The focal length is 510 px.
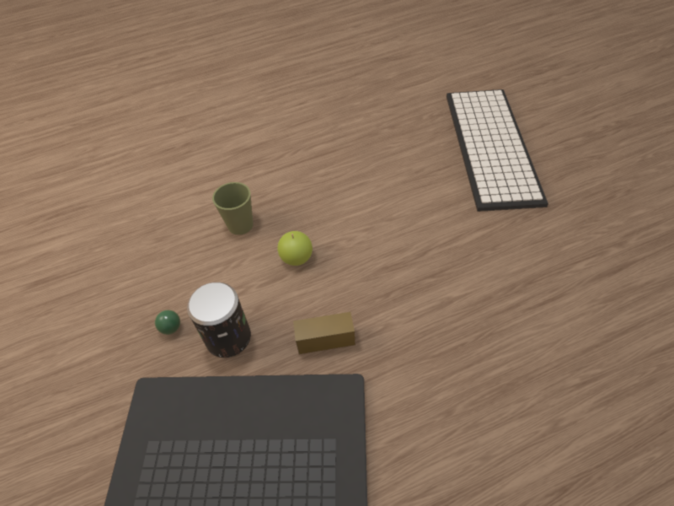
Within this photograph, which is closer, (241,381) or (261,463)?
(261,463)

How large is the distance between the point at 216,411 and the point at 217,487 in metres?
0.105

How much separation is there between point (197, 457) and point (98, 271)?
0.412 metres

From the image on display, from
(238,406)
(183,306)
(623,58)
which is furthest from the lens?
(623,58)

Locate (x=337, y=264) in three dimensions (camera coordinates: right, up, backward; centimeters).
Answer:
(0.1, -2.0, -90.8)

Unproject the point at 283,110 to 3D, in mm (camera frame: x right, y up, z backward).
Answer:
(-124, 331, -1191)

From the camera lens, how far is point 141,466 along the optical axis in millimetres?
701

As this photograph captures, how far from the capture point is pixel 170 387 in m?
0.770

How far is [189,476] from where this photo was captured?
0.689 m

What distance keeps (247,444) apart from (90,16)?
4.588 ft

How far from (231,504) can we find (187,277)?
39.4cm

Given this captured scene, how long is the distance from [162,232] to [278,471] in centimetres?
50.9

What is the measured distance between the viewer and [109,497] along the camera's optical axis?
26.73 inches

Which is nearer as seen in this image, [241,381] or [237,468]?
[237,468]

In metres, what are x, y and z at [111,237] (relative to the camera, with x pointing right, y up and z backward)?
(-0.429, 0.030, -0.978)

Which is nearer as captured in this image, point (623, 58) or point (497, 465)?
point (497, 465)

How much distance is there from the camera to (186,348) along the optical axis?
32.36 inches

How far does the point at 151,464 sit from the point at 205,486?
8.4 centimetres

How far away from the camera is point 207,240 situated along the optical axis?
3.146ft

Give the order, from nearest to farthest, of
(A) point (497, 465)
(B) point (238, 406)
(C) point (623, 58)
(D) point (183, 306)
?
(A) point (497, 465), (B) point (238, 406), (D) point (183, 306), (C) point (623, 58)

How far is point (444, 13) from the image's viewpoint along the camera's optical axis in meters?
1.419

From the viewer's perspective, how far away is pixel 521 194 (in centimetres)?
96.8

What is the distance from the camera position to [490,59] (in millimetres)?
1270
